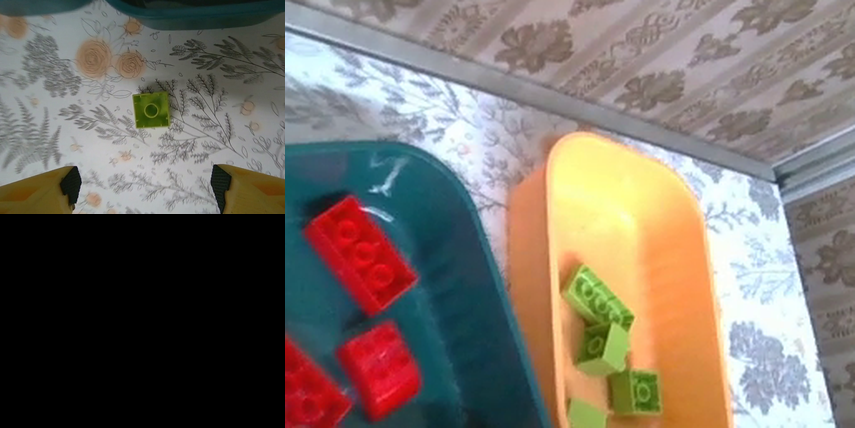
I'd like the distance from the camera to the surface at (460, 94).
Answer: 49.9 cm
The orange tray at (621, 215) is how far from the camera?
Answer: 55.7 cm
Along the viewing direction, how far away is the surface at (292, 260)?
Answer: 35.7 cm
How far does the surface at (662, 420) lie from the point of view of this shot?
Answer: 49.8 cm
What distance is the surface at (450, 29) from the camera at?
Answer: 50.4 cm
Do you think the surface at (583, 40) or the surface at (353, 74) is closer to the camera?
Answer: The surface at (353, 74)
